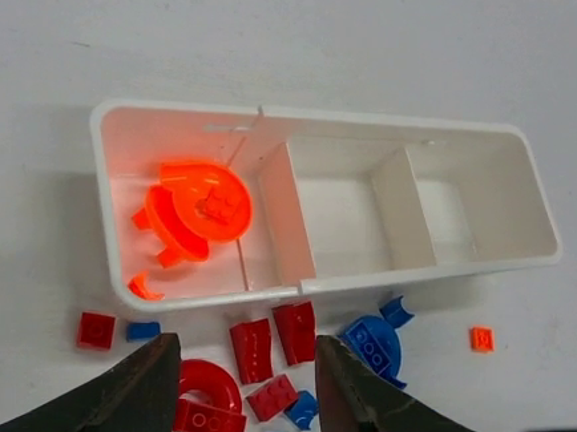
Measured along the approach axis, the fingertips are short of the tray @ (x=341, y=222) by 165 millimetres.
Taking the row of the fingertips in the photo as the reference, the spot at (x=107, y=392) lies below it.
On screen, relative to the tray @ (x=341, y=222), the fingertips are lower.
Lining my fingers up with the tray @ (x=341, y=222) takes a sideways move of 50 millimetres to the right.
